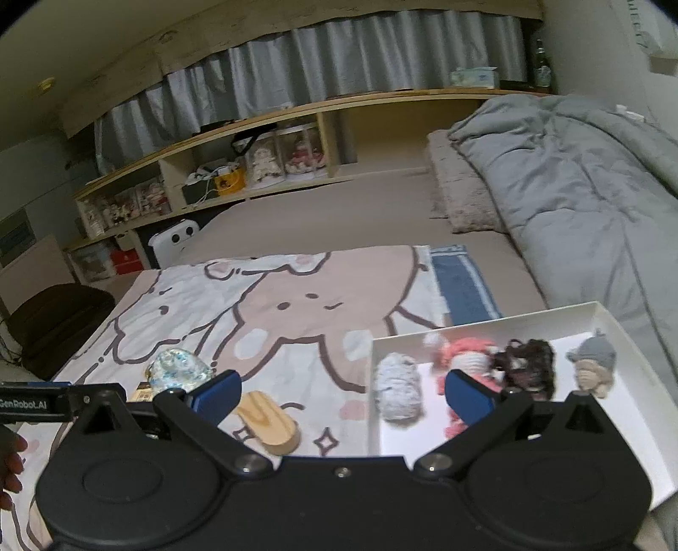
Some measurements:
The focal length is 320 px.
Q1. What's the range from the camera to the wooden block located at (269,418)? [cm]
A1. Depth: 32.8 cm.

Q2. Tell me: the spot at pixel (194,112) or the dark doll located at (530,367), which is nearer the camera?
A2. Closer: the dark doll located at (530,367)

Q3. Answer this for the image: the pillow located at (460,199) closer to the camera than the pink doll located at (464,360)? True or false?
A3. false

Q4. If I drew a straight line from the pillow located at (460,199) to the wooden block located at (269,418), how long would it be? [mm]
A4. About 637 mm apart.

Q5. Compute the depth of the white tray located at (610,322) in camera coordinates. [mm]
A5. Estimated at 291 mm.

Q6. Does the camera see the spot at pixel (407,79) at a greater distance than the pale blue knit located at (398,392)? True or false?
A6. true

